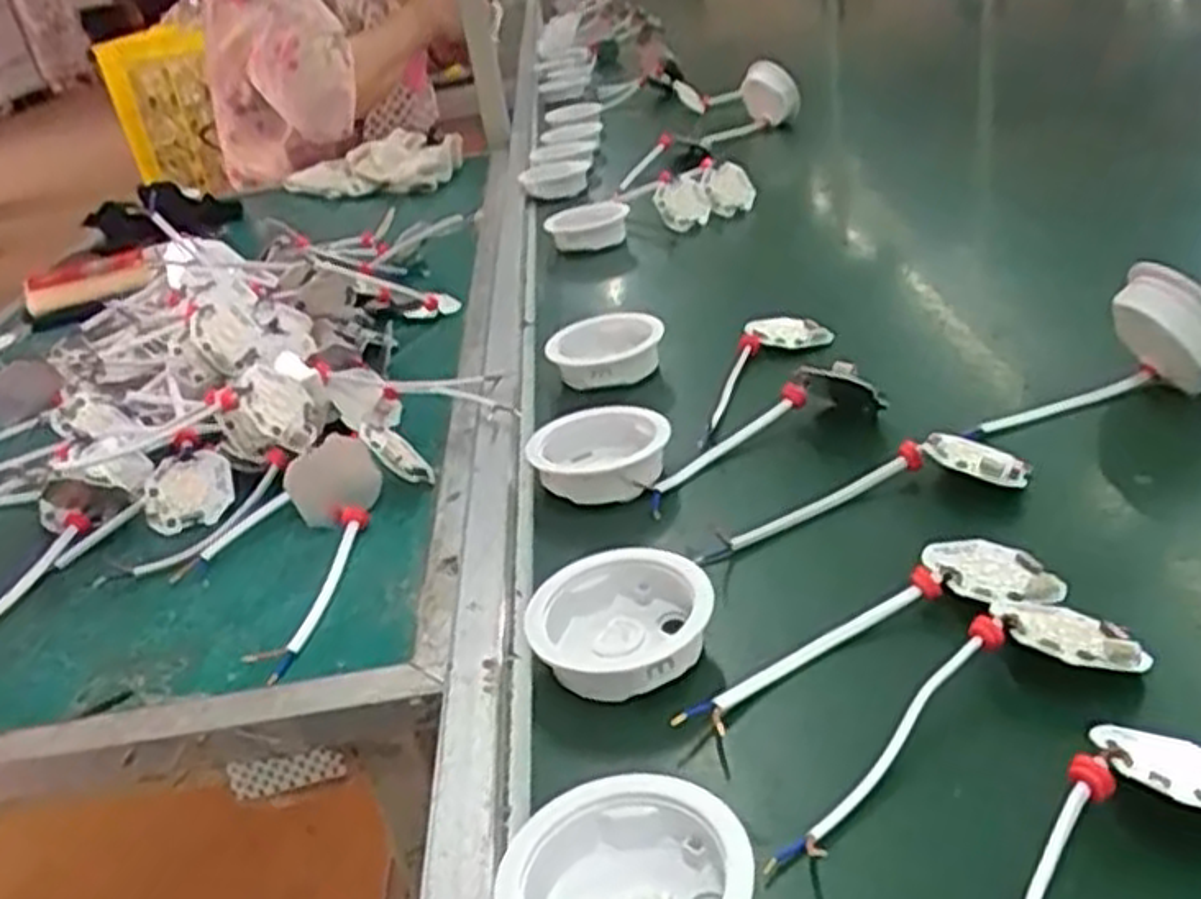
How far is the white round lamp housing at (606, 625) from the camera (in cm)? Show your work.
Edge pixels: (522, 619), (711, 619)
Actual size ≈ 7.4 cm
Size in pixels = 711 - 522 = 189 px
Focal length ≈ 1050 px
Depth = focal length × actual size / size in pixels = 1050 × 7.4 / 189 = 41.1 cm
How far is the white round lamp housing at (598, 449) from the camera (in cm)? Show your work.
Edge pixels: (524, 452), (671, 434)
Actual size ≈ 7.6 cm
Size in pixels = √((671 - 524)² + (452 - 434)²) = 148 px
Depth = focal length × actual size / size in pixels = 1050 × 7.6 / 148 = 53.9 cm
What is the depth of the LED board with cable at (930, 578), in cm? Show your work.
Edge pixels: (670, 724), (1053, 573)
Actual size ≈ 15.9 cm
Size in pixels = √((1053 - 670)² + (724 - 573)²) = 412 px
Depth = focal length × actual size / size in pixels = 1050 × 15.9 / 412 = 40.5 cm
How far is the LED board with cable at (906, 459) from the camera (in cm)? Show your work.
Edge pixels: (700, 554), (1031, 474)
Actual size ≈ 15.6 cm
Size in pixels = √((1031 - 700)² + (554 - 474)²) = 341 px
Depth = focal length × actual size / size in pixels = 1050 × 15.6 / 341 = 48.0 cm
